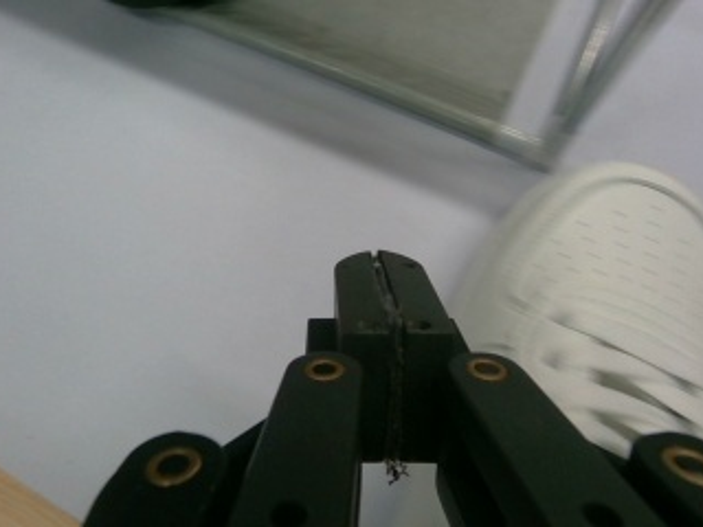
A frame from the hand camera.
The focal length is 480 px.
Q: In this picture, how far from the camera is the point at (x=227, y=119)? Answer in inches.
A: I'd say 10.0 inches.
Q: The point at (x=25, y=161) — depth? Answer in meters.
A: The camera is 0.240 meters from the point at (x=25, y=161).
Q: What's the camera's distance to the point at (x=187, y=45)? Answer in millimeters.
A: Depth: 273 millimeters.
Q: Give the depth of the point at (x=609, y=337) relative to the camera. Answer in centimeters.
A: That's 14.7 centimeters.
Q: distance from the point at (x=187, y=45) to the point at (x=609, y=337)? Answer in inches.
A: Roughly 10.3 inches.
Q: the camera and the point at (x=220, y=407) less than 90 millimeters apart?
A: no
